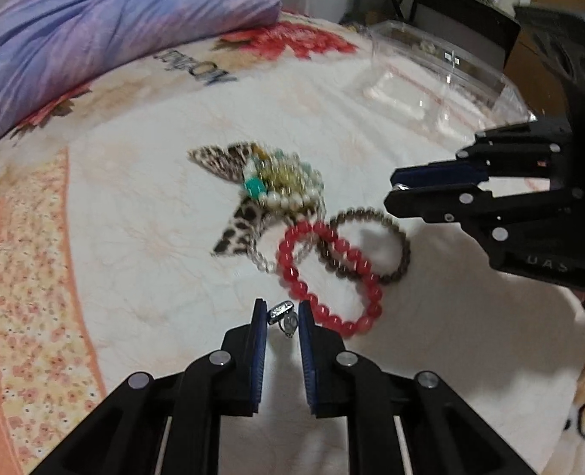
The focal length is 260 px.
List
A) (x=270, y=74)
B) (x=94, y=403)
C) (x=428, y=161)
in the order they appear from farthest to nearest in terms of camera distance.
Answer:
(x=270, y=74)
(x=428, y=161)
(x=94, y=403)

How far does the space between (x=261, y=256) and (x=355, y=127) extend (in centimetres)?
16.3

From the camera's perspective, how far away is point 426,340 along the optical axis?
0.142m

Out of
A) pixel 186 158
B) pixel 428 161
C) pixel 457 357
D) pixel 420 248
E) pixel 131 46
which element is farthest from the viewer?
pixel 131 46

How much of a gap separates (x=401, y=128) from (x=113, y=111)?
13.39 inches

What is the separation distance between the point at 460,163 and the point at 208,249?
0.537ft

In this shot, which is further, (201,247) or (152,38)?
(152,38)

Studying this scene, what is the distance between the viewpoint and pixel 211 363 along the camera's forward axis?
2.88 inches

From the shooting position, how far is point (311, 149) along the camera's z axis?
0.727ft

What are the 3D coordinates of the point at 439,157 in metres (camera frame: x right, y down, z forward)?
(0.152, -0.084, 0.234)

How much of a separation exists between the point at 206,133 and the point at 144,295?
154 mm

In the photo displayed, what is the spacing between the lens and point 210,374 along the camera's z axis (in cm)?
6.8

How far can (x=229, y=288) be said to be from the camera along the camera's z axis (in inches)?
6.08

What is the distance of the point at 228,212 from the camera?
18.3 centimetres

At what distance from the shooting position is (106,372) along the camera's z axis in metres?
0.113

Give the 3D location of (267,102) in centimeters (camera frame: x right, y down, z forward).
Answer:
(-2.5, -14.2, 25.1)

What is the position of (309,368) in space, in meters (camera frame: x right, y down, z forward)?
(0.006, 0.042, 0.077)

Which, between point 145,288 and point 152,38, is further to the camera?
point 152,38

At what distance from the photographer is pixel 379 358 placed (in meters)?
0.137

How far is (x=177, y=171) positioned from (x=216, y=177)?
1.37 inches

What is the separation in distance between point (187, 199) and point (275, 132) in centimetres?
10.2

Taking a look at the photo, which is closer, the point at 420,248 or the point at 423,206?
the point at 423,206

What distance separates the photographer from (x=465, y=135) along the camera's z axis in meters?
0.265
